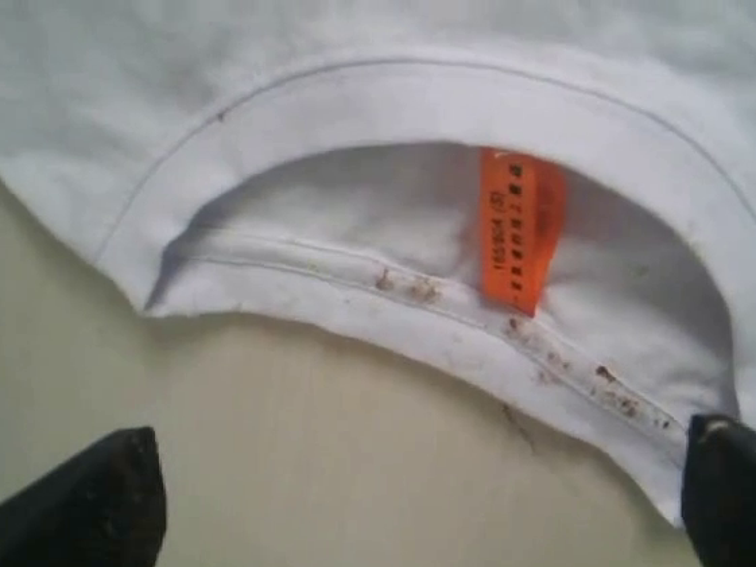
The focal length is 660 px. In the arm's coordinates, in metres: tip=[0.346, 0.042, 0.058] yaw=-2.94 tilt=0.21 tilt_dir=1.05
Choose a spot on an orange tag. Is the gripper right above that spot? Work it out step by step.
Orange tag: pixel (522, 229)
Where the gripper would land: (456, 271)
Error right in the picture ~ 0.016 m
Error up in the picture ~ 0.019 m
Picture right, in the arm's axes = (cos(yaw), sin(yaw)) = (cos(-2.94), sin(-2.94)) = (-0.980, -0.200)
Picture up, in the arm's axes = (-sin(yaw), cos(yaw)) = (0.200, -0.980)
Move = error right * picture right + error up * picture up = 0.016 * (-0.980, -0.200) + 0.019 * (0.200, -0.980) = (-0.012, -0.022) m
Goal = tip + move = (0.346, 0.042) + (-0.012, -0.022) = (0.334, 0.020) m
Distance to move = sqrt((-0.012)**2 + (-0.022)**2) = 0.025 m
Lined up (within 0.02 m)? 0.025 >= 0.02, so no
